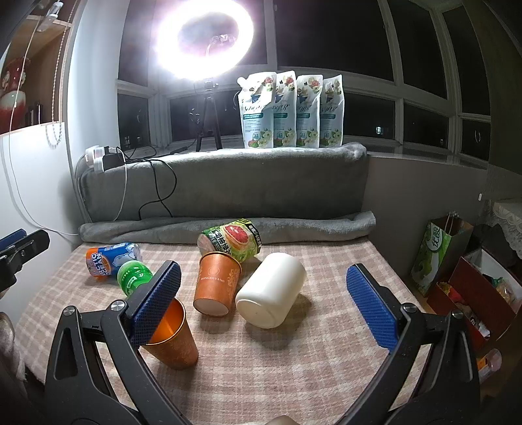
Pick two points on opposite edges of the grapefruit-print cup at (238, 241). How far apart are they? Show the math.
True span ≈ 11.5 cm
Edges: (200, 252), (259, 235)
Span in pixels = √((259 − 200)² + (252 − 235)²) = 61 px
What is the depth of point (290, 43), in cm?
93.6
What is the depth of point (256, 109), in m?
0.50
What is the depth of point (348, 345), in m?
0.20
